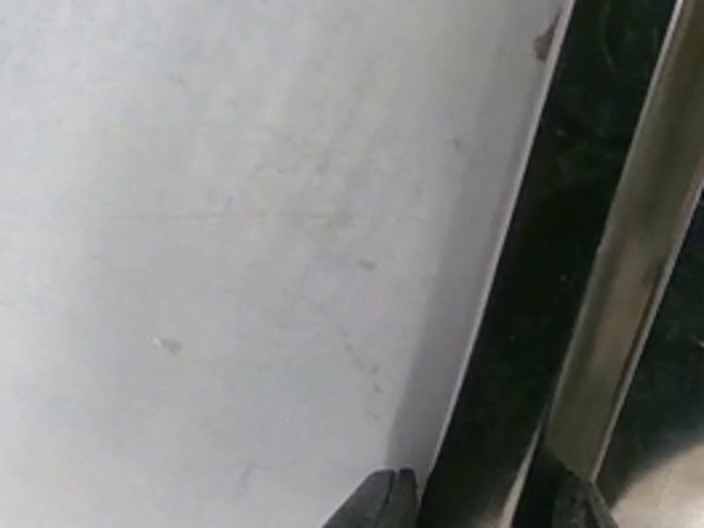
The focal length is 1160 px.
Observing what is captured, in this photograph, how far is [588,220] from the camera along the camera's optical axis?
0.423 feet

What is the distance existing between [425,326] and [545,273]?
0.017 m

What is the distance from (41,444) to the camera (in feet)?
0.533

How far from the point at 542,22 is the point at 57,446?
0.087m

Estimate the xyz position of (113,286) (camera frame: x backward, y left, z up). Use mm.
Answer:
(-149, 29, -3)

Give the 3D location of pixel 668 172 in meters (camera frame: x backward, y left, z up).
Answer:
(-0.124, -0.035, 0.010)

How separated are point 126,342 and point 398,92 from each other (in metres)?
0.050

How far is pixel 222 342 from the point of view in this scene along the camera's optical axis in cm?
14.9

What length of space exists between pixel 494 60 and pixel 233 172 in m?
0.033

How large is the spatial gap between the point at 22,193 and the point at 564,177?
2.55 inches

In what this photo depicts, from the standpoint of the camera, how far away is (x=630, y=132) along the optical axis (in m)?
0.124

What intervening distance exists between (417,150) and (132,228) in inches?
1.45

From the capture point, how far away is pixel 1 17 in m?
0.137

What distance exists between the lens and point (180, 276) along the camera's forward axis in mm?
146

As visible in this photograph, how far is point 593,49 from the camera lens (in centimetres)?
12.1

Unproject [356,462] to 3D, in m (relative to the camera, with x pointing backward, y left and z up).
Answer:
(-0.152, -0.001, -0.026)

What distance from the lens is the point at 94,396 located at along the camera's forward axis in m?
0.157

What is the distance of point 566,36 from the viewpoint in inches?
4.79

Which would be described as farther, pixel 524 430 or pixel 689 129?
pixel 524 430
